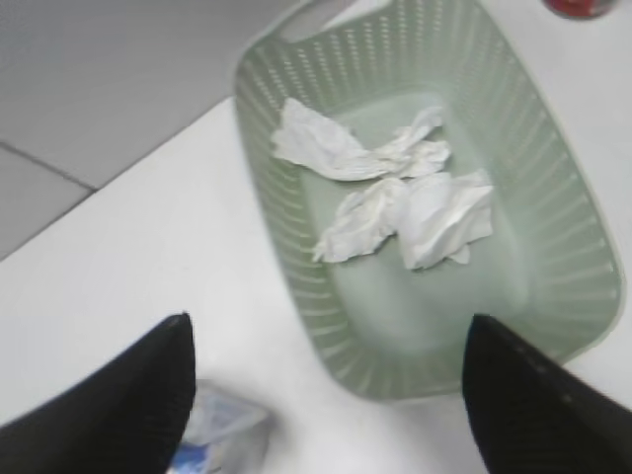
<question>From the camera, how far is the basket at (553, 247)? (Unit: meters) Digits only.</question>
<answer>0.283</answer>
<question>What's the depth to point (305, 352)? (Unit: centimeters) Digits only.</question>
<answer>31.6</answer>
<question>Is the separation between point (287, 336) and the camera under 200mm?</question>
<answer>no</answer>
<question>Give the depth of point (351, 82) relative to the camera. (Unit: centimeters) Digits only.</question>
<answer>32.8</answer>
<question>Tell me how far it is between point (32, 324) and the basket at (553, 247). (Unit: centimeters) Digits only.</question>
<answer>35.0</answer>
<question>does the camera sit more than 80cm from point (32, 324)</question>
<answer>no</answer>
